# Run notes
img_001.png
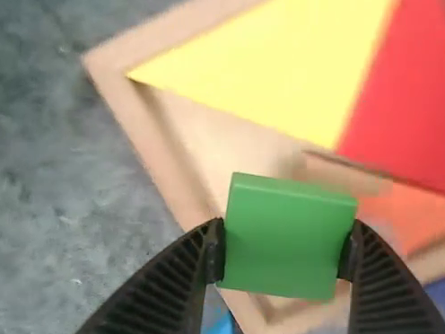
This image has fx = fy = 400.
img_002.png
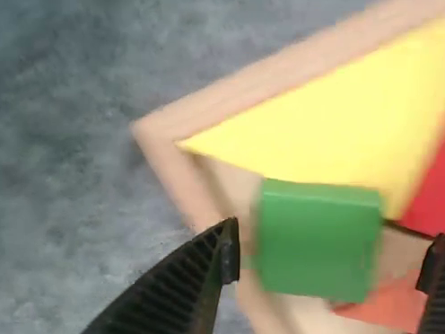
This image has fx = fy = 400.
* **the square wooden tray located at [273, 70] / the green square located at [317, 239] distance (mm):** 51
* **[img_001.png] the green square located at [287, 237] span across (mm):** 36
